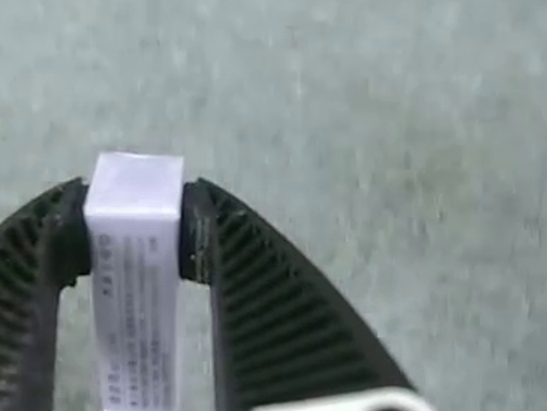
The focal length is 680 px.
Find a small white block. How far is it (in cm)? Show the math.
Location: (138, 315)
Edges: (93, 293), (178, 295)
Size in pixels = √((178 - 93)² + (295 - 293)²) = 85 px
True size ≈ 1.7 cm
Depth = focal length × true size / size in pixels = 680 × 1.7 / 85 = 13.6 cm
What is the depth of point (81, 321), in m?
0.271
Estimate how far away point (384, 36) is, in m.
0.312
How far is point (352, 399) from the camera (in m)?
0.080
